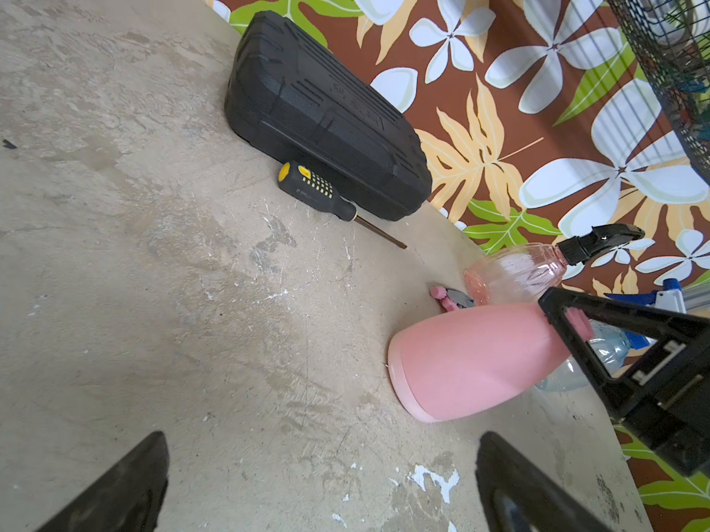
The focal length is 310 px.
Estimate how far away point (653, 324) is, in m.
0.173
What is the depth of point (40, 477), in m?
0.133
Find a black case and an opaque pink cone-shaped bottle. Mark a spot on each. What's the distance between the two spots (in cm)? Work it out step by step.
Black case: at (302, 109), depth: about 27.6 cm
Opaque pink cone-shaped bottle: at (469, 357), depth: about 23.7 cm
Offset across the image: about 23.6 cm
Depth offset = 27.6 - 23.7 = 3.9 cm
Straight-line distance = sqrt(offset across the image^2 + depth offset^2) = sqrt(23.6^2 + 3.9^2) = 23.9 cm
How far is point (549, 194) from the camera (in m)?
0.536
